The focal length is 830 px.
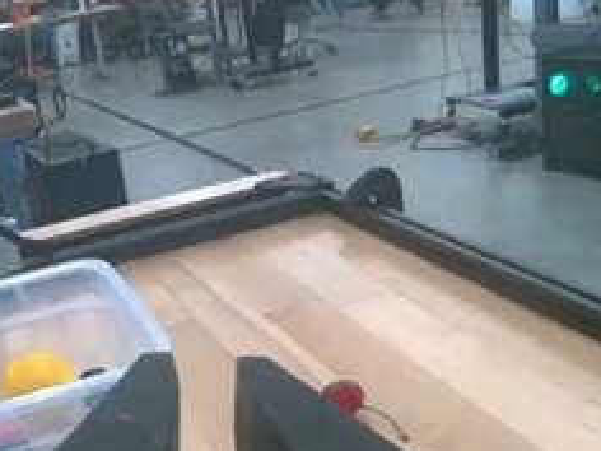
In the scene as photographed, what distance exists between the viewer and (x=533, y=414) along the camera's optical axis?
46.2 centimetres

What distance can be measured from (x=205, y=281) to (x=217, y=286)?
20 millimetres

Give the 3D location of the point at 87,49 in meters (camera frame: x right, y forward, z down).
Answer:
(-1.131, 4.323, -0.939)

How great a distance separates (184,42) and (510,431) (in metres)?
4.281

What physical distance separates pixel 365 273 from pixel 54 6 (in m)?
3.993

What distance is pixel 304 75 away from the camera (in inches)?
190.67

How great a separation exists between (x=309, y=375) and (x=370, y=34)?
14.678ft

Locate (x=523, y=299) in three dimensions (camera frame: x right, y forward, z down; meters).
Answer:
(0.144, 0.589, 0.050)

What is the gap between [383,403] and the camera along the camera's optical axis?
48.3 cm

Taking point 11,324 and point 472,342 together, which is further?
point 472,342

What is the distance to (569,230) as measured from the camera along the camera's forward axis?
3.162 metres

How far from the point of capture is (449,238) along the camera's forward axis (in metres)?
0.690

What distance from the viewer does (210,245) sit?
783 mm

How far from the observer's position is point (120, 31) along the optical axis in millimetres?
4378

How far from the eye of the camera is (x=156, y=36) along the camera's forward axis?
4.448 meters

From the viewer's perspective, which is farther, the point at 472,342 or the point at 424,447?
the point at 472,342

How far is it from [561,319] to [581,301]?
0.054 feet

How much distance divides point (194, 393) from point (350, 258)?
232 millimetres

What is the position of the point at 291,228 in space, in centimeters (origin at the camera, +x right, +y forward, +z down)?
(-1.2, 80.7, 0.3)

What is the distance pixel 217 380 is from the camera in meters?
0.525
